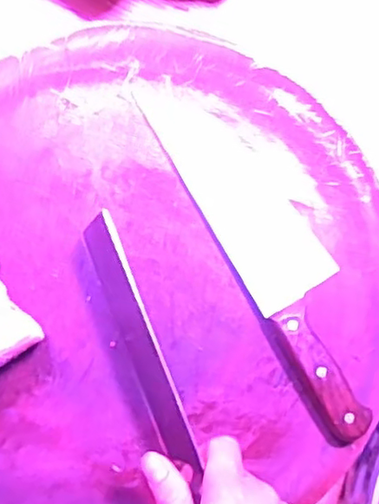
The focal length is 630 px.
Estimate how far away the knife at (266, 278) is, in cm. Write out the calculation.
Edges: (149, 86), (350, 445)
True size across the line of sight ≈ 30.8 cm
Size in pixels = √((350 - 149)² + (445 - 86)²) = 411 px
Depth = focal length × true size / size in pixels = 630 × 30.8 / 411 = 47.2 cm
